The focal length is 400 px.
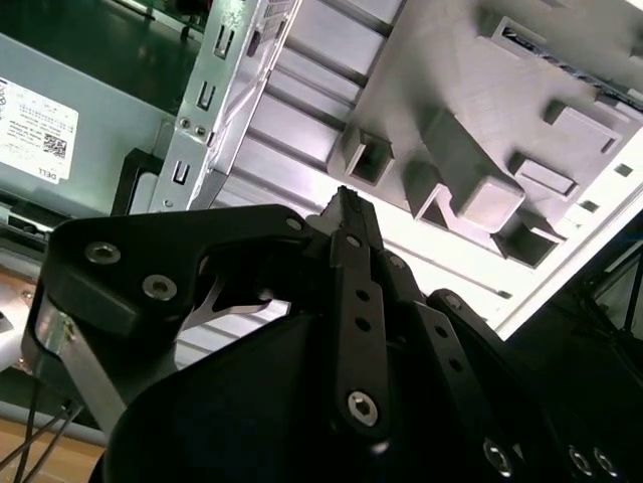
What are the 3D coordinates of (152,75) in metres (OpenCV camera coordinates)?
(-0.125, -0.120, 0.293)

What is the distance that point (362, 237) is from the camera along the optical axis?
130mm

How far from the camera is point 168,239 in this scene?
0.09m

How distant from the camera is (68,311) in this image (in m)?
0.07

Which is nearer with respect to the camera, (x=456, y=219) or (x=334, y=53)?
(x=334, y=53)

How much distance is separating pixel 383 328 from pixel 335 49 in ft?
0.89

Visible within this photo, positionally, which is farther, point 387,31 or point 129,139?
point 387,31

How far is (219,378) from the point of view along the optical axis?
2.66 inches

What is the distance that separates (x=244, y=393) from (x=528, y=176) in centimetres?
33.5

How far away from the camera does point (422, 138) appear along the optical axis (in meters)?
0.33

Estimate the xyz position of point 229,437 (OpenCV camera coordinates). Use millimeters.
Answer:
(-14, 30, 59)

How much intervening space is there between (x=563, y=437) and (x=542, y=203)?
1.049 ft

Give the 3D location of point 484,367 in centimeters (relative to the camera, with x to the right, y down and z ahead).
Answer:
(4.3, 3.4, 10.4)

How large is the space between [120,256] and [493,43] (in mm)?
308

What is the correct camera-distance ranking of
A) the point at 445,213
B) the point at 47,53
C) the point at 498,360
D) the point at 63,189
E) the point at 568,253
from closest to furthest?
1. the point at 498,360
2. the point at 47,53
3. the point at 63,189
4. the point at 445,213
5. the point at 568,253

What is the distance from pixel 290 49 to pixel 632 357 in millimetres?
1266

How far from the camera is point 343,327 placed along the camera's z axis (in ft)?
0.27

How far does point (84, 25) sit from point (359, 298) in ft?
1.00

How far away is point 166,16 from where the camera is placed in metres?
0.29

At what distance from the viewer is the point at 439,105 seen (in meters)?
0.32

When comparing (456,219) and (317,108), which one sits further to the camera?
(456,219)

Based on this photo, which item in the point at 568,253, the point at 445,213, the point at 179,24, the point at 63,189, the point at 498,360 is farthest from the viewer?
the point at 568,253

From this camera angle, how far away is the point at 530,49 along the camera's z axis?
0.27m
